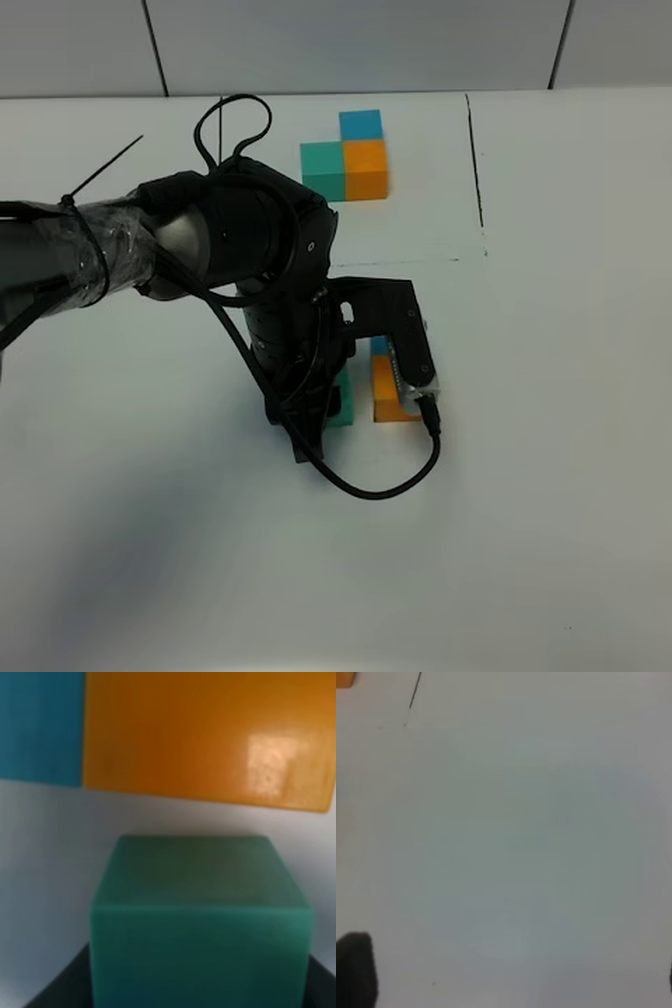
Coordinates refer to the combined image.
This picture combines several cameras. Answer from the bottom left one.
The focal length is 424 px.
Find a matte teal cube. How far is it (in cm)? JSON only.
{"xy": [199, 917], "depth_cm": 7.6}
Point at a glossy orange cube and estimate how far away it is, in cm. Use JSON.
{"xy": [213, 735], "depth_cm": 7.0}
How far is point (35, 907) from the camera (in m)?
0.12
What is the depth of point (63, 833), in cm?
10.9
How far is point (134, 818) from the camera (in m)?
0.11
